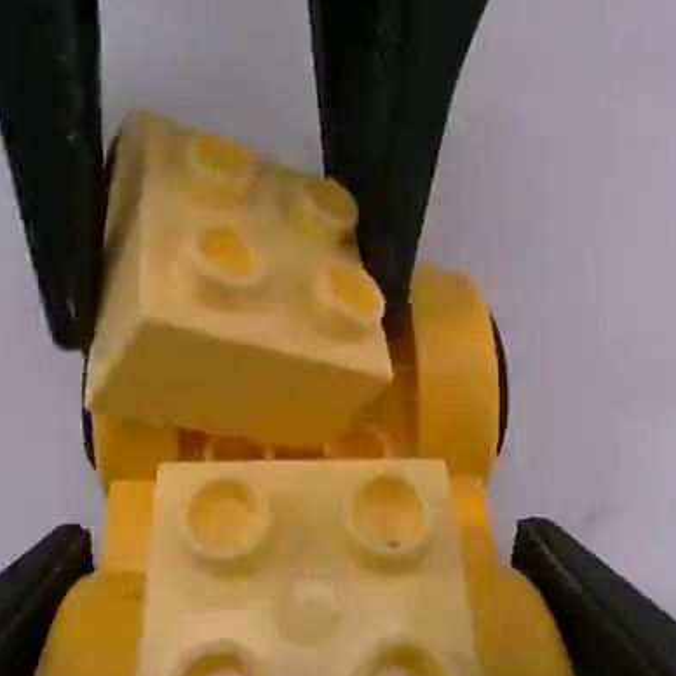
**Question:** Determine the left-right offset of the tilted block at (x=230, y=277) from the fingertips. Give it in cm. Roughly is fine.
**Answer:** left by 1

